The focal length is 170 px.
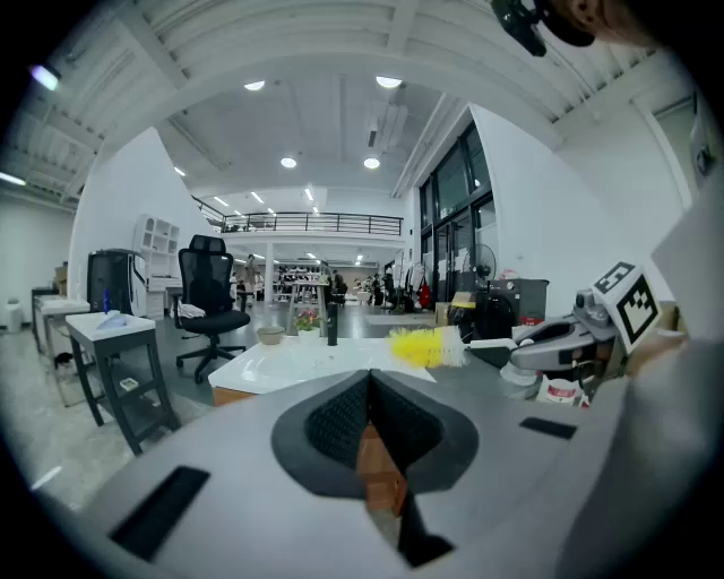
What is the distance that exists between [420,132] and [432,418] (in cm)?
557.0

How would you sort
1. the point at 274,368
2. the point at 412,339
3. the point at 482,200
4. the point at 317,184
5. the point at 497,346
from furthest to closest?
the point at 317,184
the point at 482,200
the point at 274,368
the point at 412,339
the point at 497,346

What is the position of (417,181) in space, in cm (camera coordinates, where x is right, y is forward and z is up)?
(179.2, 504.2, 357.9)

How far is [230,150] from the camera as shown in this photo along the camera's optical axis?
3.114 m

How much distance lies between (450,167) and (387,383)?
5358 mm

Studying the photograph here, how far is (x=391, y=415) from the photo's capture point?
8.0 cm

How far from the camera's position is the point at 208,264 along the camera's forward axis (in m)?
1.272

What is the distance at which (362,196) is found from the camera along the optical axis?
603.6 centimetres

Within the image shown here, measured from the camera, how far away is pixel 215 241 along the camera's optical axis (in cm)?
133.3

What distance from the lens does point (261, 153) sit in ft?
11.664

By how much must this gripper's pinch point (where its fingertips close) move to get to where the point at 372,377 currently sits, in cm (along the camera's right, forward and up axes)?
(-0.3, -0.9, -0.4)

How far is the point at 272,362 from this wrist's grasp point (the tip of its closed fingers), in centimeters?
54.6

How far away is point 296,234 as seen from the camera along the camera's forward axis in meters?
5.711

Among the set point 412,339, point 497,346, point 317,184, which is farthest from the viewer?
point 317,184

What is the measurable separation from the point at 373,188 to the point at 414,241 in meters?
2.658

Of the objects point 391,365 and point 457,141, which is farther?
point 457,141

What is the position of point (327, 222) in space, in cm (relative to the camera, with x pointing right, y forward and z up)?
(-135.3, 591.8, 240.4)

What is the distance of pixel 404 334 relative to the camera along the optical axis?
0.828 ft

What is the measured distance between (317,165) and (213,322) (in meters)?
5.374

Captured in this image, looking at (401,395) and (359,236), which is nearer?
(401,395)

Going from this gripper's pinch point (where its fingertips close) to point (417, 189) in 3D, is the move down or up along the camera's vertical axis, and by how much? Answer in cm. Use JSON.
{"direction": "up", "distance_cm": 354.2}

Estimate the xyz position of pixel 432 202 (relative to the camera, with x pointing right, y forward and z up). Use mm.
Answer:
(2019, 4554, 2523)

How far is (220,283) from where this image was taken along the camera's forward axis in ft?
4.468

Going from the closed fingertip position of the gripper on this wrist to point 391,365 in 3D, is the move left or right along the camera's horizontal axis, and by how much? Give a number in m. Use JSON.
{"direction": "right", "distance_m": 0.090}

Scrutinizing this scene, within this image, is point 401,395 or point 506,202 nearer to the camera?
point 401,395

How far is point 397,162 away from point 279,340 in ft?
19.658

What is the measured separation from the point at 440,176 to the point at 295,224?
5103 mm
